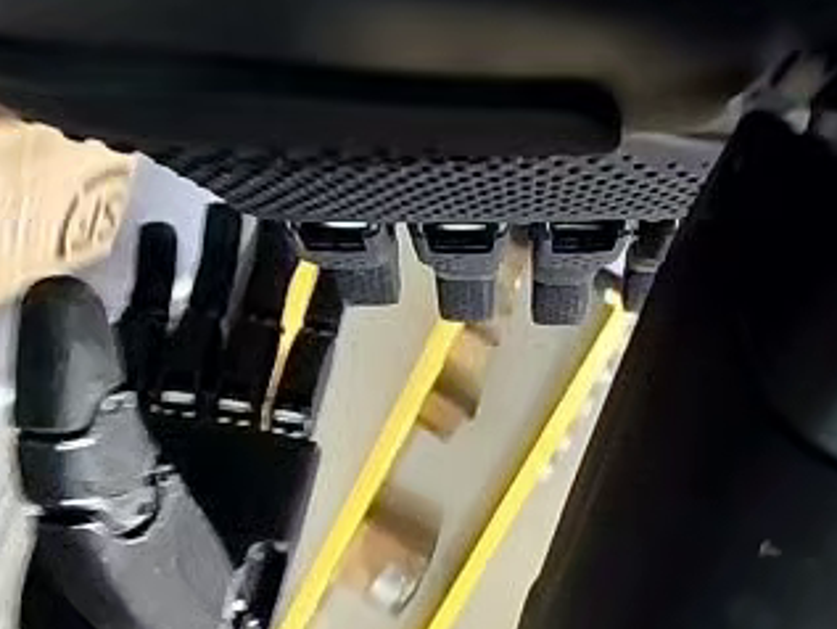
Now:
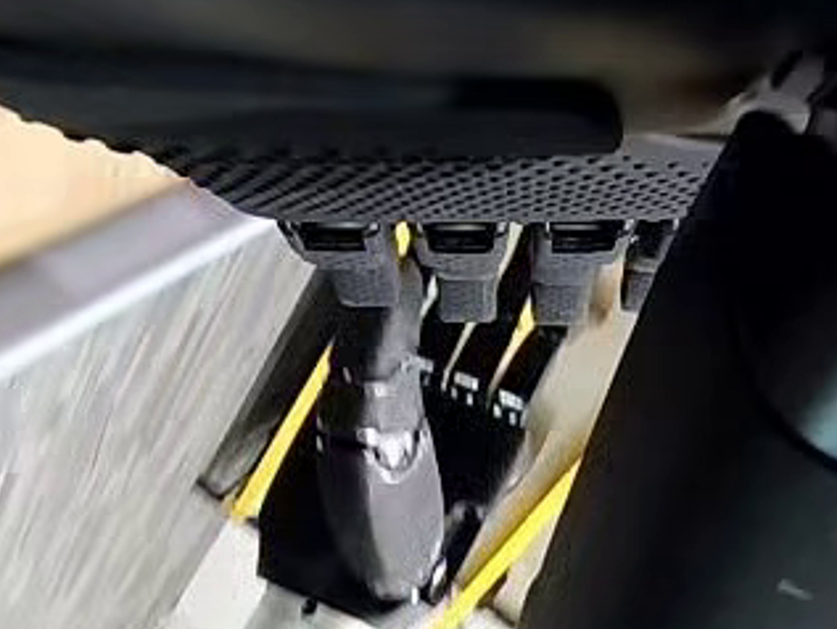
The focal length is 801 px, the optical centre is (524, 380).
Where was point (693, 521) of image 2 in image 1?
on the gripper
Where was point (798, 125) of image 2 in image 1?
on the gripper
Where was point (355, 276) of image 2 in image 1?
on the gripper
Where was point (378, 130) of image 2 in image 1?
on the gripper
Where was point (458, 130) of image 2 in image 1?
on the gripper
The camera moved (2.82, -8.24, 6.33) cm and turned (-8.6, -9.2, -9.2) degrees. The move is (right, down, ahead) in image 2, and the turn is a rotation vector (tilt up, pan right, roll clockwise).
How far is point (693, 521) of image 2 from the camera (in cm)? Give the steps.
Same point in image 1: it moves with the camera, so can't triangulate
Depth ≈ 6.4 cm
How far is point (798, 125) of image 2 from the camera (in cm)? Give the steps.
Same point in image 1: it moves with the camera, so can't triangulate
Depth ≈ 6.0 cm
